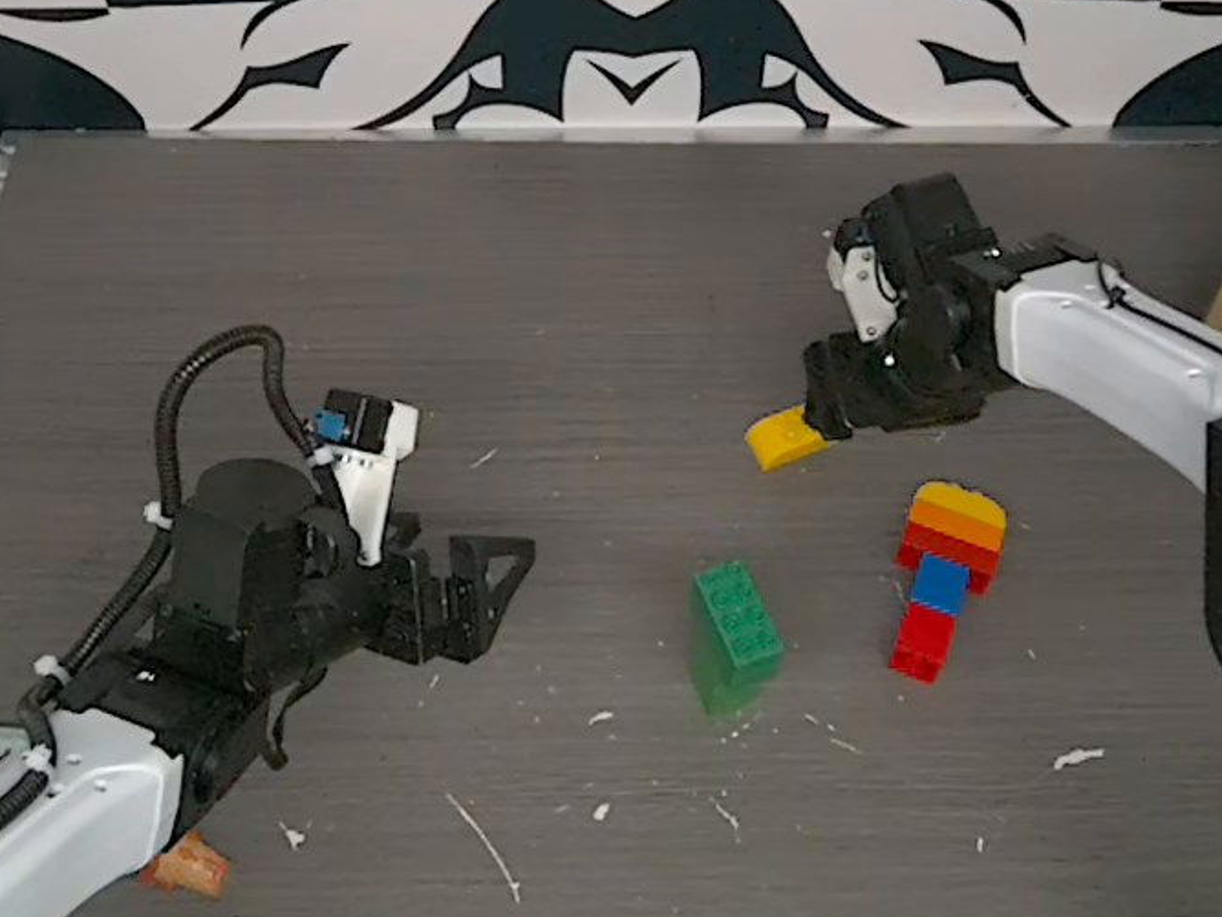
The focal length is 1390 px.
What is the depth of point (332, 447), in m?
0.751
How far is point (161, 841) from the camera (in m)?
0.599
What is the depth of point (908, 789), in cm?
87.7
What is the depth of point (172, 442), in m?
0.641
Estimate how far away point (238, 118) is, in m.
1.261
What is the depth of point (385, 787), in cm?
88.4
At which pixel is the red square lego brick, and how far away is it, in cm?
(921, 648), 90.6 cm
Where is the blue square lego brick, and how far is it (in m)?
(932, 588), 0.963 m
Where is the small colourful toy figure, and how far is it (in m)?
(191, 863), 0.823 m
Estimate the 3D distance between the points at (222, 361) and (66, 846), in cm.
21.0
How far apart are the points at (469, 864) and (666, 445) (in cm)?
32.9
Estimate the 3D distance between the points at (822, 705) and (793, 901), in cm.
12.4
